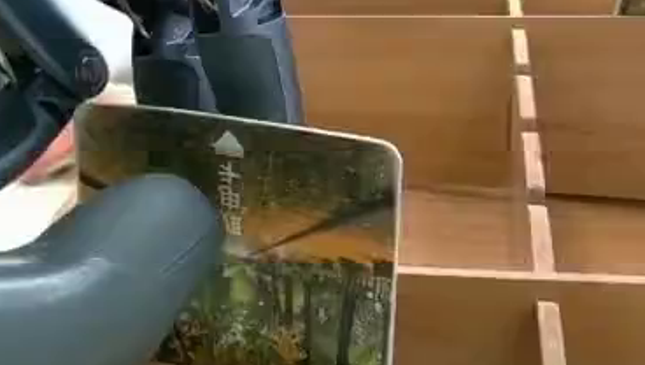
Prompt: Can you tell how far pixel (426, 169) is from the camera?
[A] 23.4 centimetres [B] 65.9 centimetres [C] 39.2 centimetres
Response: A

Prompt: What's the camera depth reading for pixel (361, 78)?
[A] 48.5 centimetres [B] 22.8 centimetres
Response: B

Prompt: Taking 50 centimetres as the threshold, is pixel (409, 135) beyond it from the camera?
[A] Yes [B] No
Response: B

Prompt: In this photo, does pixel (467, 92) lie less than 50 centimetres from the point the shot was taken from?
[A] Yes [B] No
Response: A

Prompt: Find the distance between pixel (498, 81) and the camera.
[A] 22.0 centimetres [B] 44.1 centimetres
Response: A

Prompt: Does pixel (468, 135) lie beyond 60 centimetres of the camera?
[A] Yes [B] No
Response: B

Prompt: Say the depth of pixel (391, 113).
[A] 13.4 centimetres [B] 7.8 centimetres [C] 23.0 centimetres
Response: C

